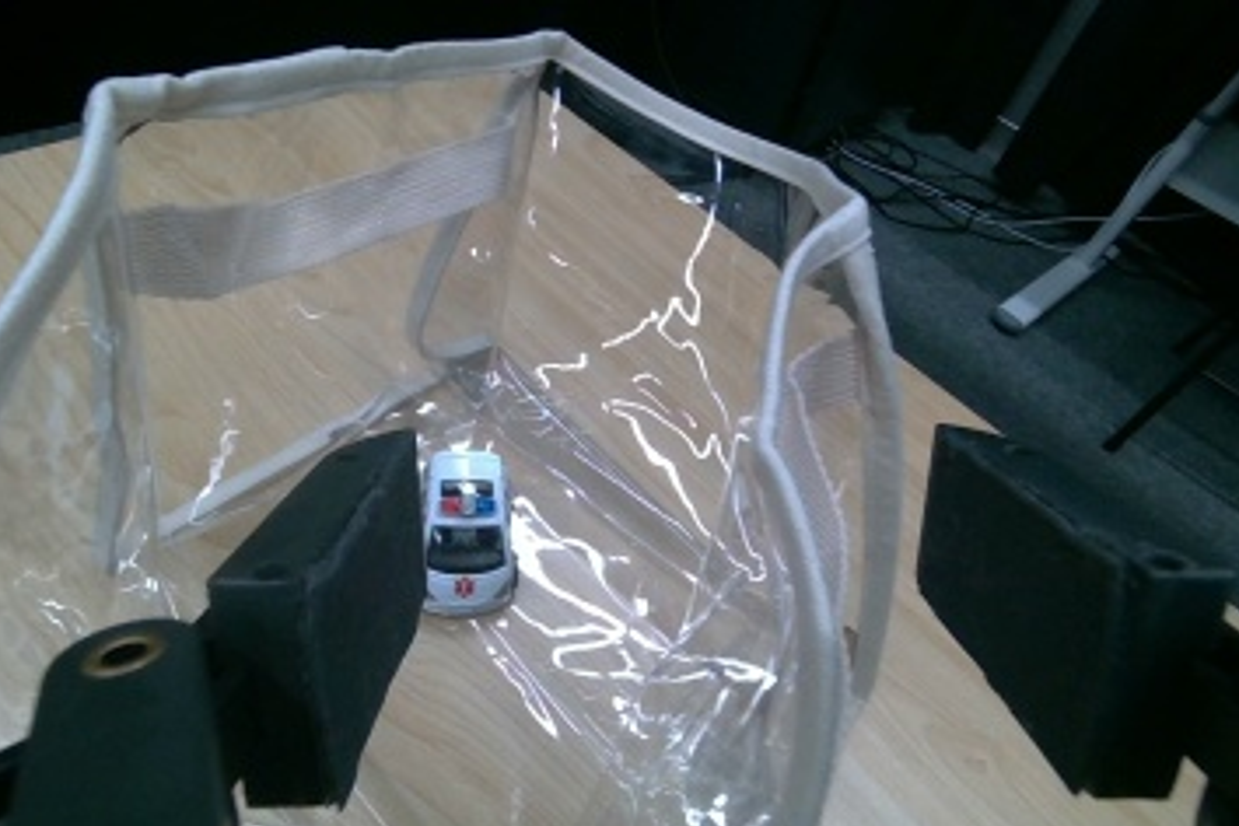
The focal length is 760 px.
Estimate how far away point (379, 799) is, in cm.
26.2
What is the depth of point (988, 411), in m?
1.369
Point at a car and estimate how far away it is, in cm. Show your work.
Location: (467, 488)
Opposite edges: (470, 453), (470, 614)
Size in the image = 614 - 453 = 161 px
Real size ~ 6.4 cm
Distance from the camera = focal length * real size / size in the image = 760 * 6.4 / 161 = 30.2 cm
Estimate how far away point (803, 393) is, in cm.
20.6
